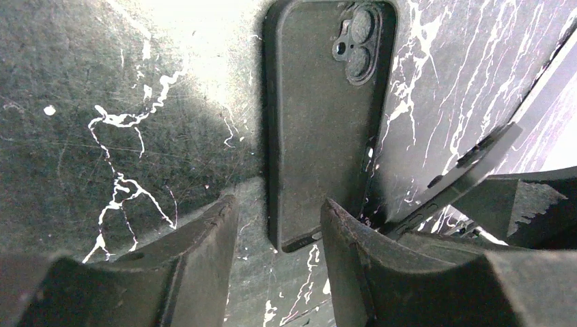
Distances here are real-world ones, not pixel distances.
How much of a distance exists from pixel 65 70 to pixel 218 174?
0.075m

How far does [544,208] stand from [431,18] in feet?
0.474

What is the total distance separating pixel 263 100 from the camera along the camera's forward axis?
143mm

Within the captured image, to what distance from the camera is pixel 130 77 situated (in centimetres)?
10.6

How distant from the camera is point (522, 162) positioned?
1.521ft

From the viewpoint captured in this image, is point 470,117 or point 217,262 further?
point 470,117

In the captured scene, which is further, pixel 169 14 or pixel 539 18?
pixel 539 18

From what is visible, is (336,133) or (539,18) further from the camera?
(539,18)

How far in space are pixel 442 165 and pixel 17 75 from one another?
1.033 ft

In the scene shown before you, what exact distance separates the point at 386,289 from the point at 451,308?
0.016 m

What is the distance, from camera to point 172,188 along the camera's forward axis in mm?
136

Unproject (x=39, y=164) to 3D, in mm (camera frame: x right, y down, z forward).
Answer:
(-88, 0, 101)

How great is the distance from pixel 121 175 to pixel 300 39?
0.326 ft

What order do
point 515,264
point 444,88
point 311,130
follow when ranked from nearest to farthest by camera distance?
point 515,264 → point 311,130 → point 444,88

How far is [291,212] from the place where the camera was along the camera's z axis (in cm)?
19.2

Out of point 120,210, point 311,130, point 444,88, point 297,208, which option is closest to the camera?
point 120,210

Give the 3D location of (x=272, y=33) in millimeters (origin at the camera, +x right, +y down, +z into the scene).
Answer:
(-7, -56, 127)

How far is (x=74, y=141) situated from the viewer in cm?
10.4

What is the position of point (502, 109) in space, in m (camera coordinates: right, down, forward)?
(0.231, -0.058, 0.320)

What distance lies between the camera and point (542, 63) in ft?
1.061

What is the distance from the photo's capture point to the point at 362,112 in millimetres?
189

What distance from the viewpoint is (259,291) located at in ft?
0.701

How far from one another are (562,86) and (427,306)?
493mm
